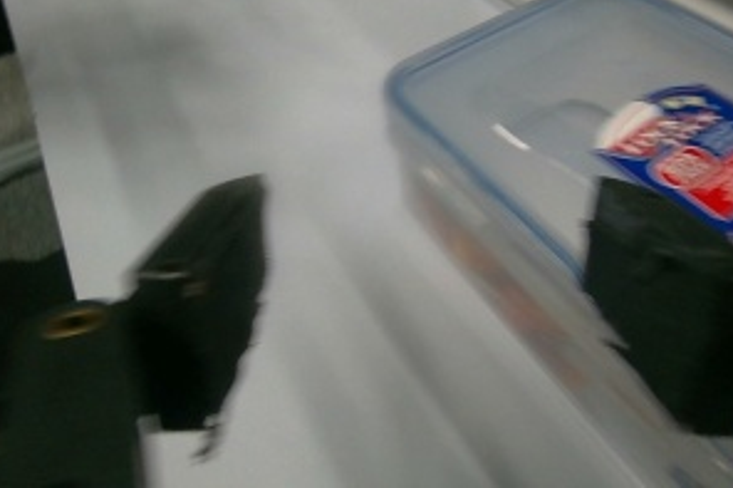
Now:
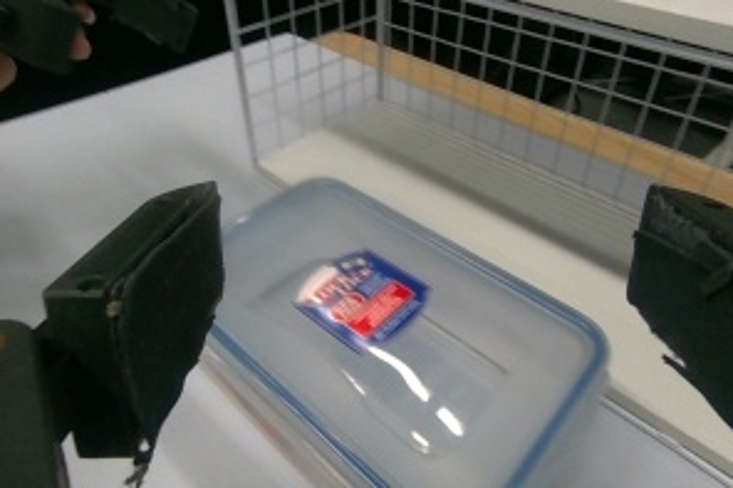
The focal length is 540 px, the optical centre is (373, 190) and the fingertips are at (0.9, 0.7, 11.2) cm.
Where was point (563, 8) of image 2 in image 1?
out of view
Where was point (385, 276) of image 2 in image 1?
out of view
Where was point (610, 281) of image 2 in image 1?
out of view
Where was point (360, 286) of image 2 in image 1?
[701, 137]
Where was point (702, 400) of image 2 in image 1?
out of view
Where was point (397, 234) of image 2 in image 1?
out of view
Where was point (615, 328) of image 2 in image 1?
out of view
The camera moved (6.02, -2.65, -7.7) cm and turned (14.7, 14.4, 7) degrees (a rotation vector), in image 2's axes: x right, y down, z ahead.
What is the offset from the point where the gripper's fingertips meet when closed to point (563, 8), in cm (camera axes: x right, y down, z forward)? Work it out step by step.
Match in image 1: out of view, so can't triangulate
Estimated depth ≈ 20.5 cm
Right of the camera = (x - centre x) * depth / focal length = (563 - 373) * 20.5 / 540 = 7.2 cm
Down from the camera = (y - centre y) * depth / focal length = (8 - 190) * 20.5 / 540 = -6.9 cm
From the fingertips = (right, down, depth) - fingertips = (7.2, -6.9, 20.5) - (0.9, 0.7, 11.2) = (6.3, -7.6, 9.3) cm
Would the fingertips close on that exact spot? no
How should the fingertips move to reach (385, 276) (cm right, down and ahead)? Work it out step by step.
Match in image 1: out of view, so can't triangulate
Estimated depth ≈ 25.9 cm
Right of the camera = (x - centre x) * depth / focal length = (385 - 373) * 25.9 / 540 = 0.6 cm
Down from the camera = (y - centre y) * depth / focal length = (276 - 190) * 25.9 / 540 = 4.1 cm
From the fingertips = (right, down, depth) - fingertips = (0.6, 4.1, 25.9) - (0.9, 0.7, 11.2) = (-0.3, 3.4, 14.7) cm
Would the fingertips close on that exact spot? no
